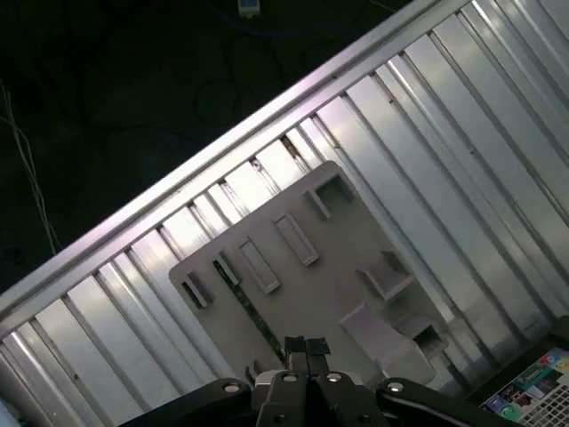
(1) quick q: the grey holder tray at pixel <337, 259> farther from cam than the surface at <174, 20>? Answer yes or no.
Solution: no
